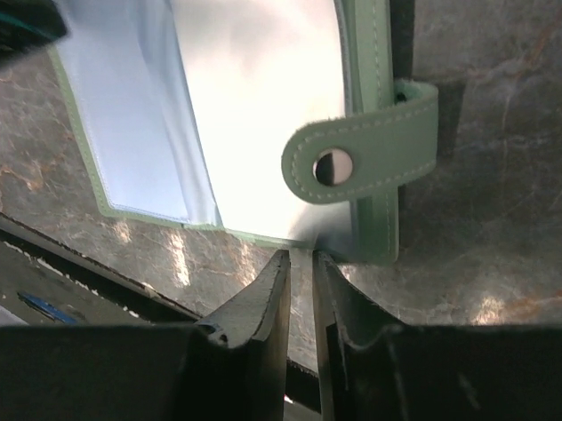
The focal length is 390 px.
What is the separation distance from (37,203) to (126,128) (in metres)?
0.15

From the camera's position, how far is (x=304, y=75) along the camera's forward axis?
0.380 feet

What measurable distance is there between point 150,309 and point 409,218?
20.1 centimetres

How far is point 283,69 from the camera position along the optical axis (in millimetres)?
119

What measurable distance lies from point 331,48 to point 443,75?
0.03 meters

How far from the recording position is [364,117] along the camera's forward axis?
0.09 meters

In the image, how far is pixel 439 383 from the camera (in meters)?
0.03

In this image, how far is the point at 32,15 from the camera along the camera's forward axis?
13.6 cm

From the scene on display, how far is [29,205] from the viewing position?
28.2 cm

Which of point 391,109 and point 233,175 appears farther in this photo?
point 233,175

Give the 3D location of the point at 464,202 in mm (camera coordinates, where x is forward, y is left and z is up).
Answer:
(111, -55, 3)

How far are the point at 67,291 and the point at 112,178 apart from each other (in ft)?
0.58

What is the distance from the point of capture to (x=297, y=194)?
0.310 ft

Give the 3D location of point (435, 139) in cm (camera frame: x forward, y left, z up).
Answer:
(10.1, -4.2, 1.9)

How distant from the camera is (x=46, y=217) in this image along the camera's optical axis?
0.910 ft

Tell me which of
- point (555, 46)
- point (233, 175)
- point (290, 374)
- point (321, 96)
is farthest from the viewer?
point (290, 374)

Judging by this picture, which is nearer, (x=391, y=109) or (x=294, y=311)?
(x=391, y=109)

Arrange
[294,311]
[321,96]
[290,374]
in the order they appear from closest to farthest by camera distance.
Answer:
[321,96], [294,311], [290,374]

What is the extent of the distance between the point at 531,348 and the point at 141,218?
0.20 meters

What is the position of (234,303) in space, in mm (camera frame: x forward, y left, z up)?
(92, 11, -22)

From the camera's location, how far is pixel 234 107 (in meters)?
0.14

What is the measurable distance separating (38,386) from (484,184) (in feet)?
0.36
